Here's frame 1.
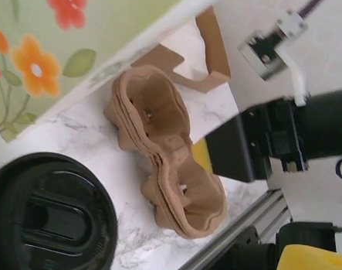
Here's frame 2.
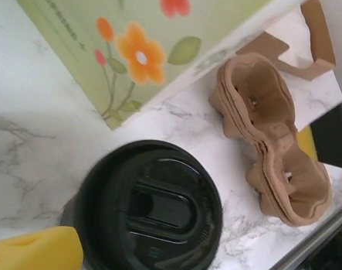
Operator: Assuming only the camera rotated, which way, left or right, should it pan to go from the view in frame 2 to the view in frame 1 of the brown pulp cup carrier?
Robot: right
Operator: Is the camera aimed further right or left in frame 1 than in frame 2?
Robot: right
